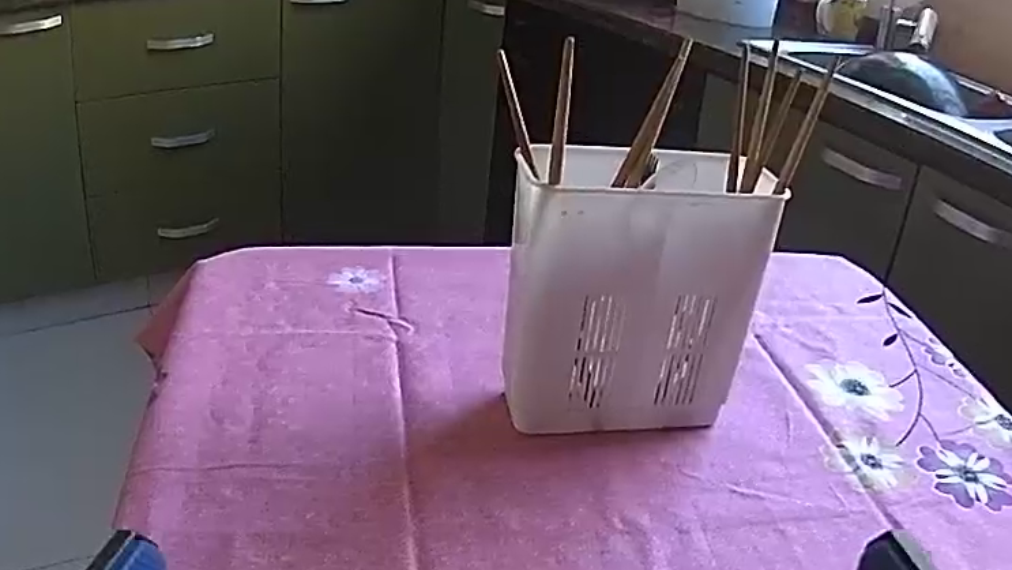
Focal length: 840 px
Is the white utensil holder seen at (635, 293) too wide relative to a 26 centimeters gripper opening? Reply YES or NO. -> NO
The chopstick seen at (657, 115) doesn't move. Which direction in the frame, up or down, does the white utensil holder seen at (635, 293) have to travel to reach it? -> up
